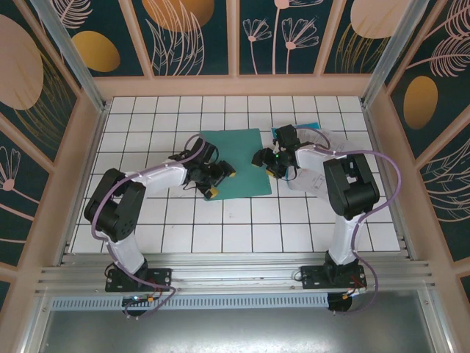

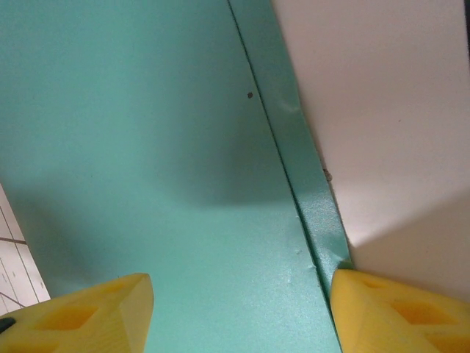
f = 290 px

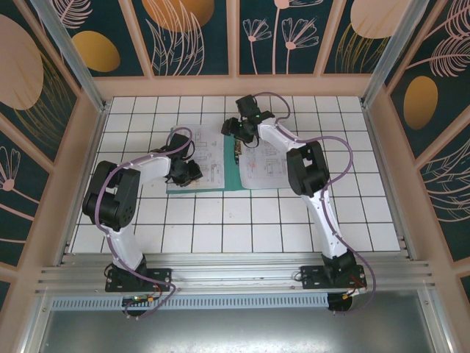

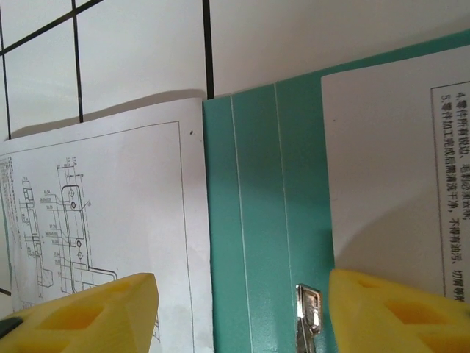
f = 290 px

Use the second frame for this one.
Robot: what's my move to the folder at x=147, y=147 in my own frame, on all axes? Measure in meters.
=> 0.040 meters left, 0.029 meters up and 0.049 meters forward to reach the folder at x=147, y=147.
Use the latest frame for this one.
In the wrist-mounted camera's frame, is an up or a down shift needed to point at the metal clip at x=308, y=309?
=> Move down in the image.
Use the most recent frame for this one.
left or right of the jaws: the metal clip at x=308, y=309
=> right
